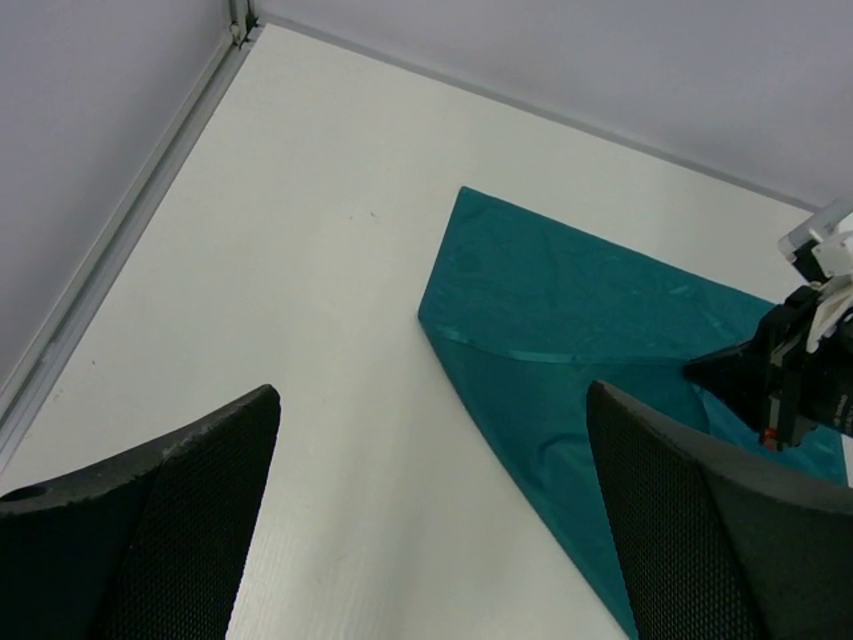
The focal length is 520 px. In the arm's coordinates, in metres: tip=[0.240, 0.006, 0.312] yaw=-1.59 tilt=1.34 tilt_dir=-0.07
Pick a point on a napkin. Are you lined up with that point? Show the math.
Napkin: pixel (560, 314)
Going straight down, the gripper lands at: (350, 509)
Error right in the image ~ 0.203 m
Error up in the image ~ 0.198 m
Image right, in the arm's axes = (cos(yaw), sin(yaw)) = (cos(-1.59), sin(-1.59)) = (-0.019, -1.000)
Image up, in the arm's axes = (-sin(yaw), cos(yaw)) = (1.000, -0.019)
Move = error right * image right + error up * image up = 0.203 * (-0.019, -1.000) + 0.198 * (1.000, -0.019) = (0.194, -0.207) m
Goal = tip + move = (0.240, 0.006) + (0.194, -0.207) = (0.434, -0.201) m
Distance to move = sqrt(0.194**2 + (-0.207)**2) = 0.284 m
Lined up (within 0.02 m)? 0.284 >= 0.02, so no
